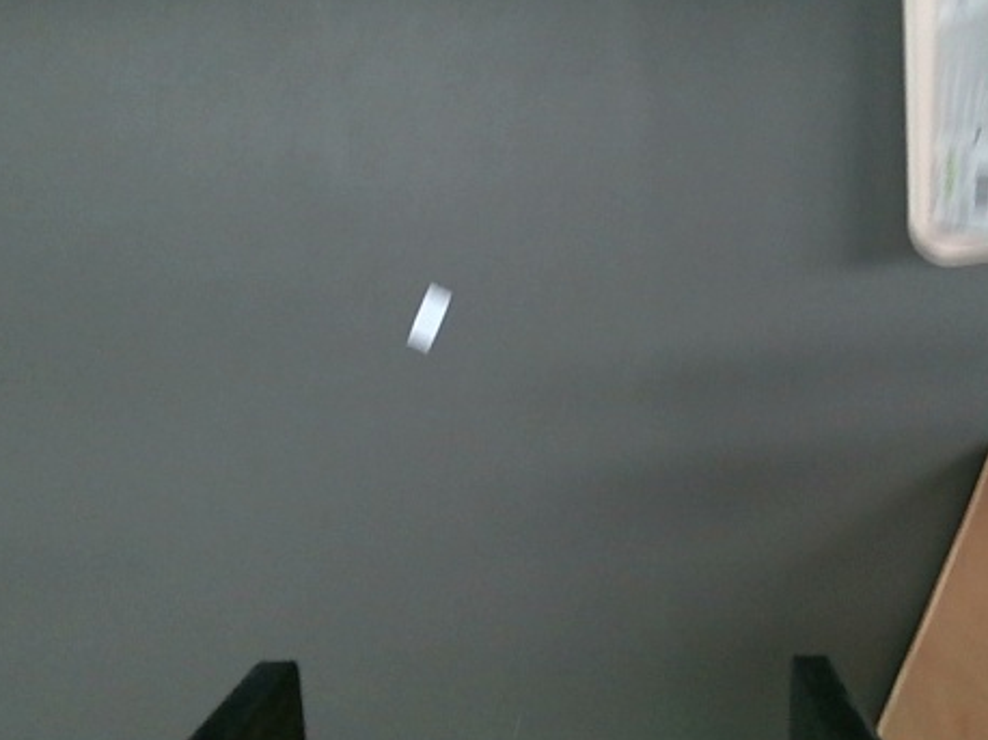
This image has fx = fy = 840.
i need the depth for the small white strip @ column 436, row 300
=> 0.614m
